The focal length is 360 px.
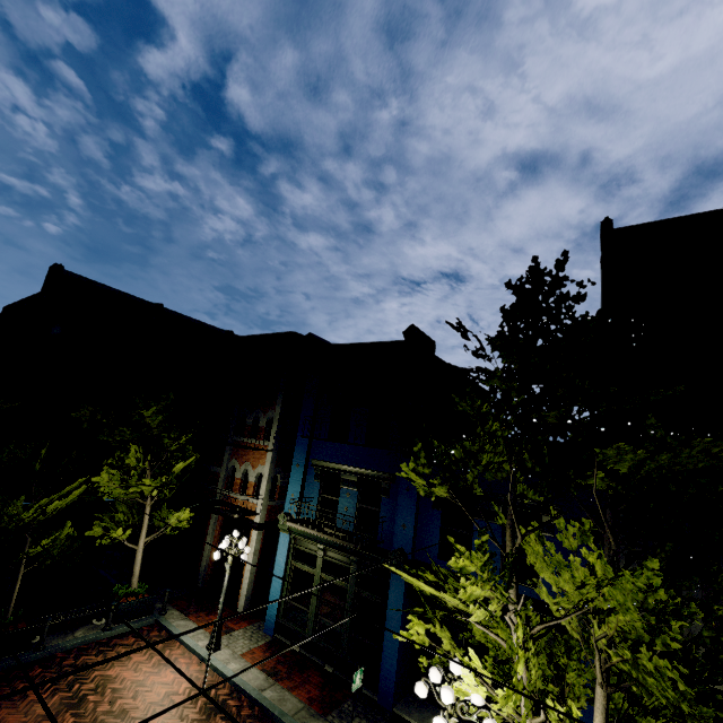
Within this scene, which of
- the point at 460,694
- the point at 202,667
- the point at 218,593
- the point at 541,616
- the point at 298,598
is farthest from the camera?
the point at 218,593

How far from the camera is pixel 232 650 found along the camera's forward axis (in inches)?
475

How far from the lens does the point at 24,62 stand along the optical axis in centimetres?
7862

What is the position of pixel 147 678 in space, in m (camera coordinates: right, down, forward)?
(-6.19, 9.16, 10.45)

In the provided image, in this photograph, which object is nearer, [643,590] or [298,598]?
[643,590]

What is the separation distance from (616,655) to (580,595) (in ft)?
2.66

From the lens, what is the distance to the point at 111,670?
10.6 meters

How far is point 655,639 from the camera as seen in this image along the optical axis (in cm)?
510

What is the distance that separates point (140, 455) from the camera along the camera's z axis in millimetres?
12531

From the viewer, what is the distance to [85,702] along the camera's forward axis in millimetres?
9305

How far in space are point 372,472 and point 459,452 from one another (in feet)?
16.6

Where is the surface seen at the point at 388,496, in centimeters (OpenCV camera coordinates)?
(90, 459, 1230)

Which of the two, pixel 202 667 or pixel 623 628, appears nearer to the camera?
pixel 623 628

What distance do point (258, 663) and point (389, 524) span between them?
8.97 metres

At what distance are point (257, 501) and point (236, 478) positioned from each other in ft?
6.21

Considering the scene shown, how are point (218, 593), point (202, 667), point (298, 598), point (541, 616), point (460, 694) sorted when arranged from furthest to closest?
1. point (218, 593)
2. point (298, 598)
3. point (202, 667)
4. point (541, 616)
5. point (460, 694)

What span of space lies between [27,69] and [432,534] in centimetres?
12338

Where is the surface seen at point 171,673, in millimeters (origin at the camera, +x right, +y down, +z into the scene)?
(-5669, 9302, 10766)

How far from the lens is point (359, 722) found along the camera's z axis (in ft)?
31.9

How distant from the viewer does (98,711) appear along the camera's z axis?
9.09m

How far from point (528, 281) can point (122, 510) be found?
15336mm

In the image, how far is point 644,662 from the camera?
16.3 feet
